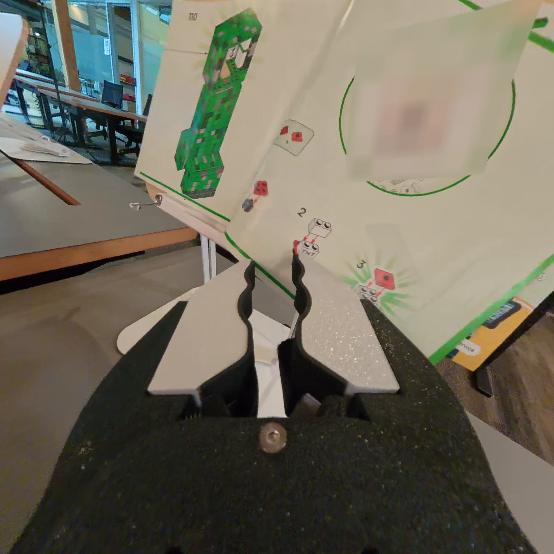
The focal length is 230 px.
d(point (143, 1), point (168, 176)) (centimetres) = 676.5
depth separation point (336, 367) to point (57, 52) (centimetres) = 395.7
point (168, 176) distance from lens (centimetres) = 24.5
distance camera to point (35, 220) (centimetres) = 36.0
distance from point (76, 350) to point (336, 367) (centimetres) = 30.8
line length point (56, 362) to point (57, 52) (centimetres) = 655.0
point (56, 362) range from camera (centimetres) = 24.0
